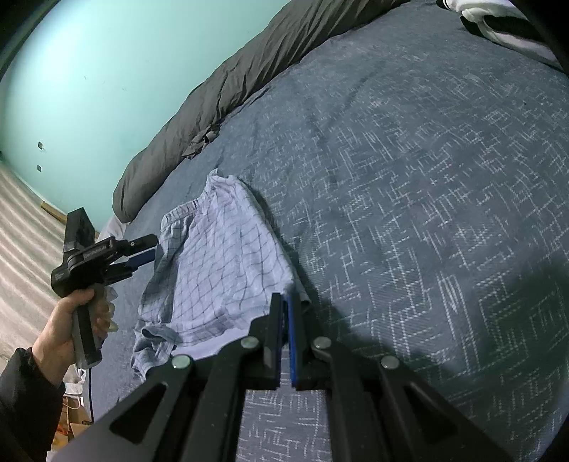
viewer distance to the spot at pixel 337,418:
4.3 cm.
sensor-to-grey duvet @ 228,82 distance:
60.1 cm.
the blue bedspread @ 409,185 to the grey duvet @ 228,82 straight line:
77.7 cm.
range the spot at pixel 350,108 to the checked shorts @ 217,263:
22.4 cm.
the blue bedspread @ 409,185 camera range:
12.0 cm.
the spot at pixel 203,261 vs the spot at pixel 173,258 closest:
The spot at pixel 203,261.
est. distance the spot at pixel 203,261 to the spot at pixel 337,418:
21.9 cm.
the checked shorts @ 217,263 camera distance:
21.1 cm.
